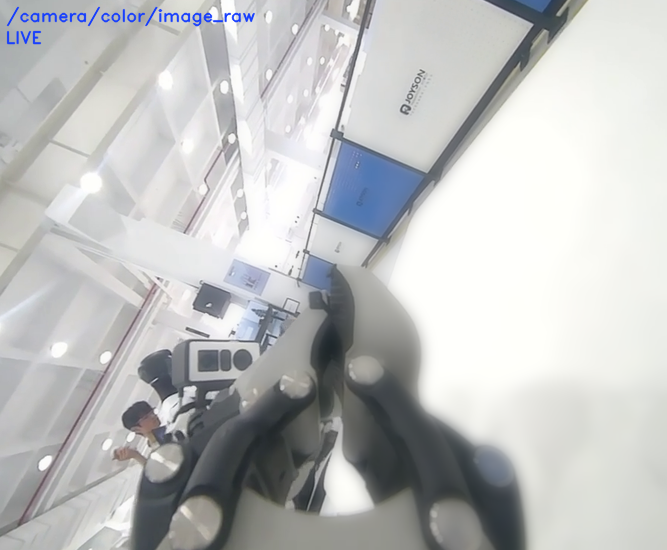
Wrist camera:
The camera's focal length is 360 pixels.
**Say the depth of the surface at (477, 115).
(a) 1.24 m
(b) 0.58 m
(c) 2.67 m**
c

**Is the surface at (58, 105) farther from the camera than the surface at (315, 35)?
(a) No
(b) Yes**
a

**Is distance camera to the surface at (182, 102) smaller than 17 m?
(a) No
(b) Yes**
b

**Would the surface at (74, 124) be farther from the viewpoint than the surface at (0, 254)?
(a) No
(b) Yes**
b

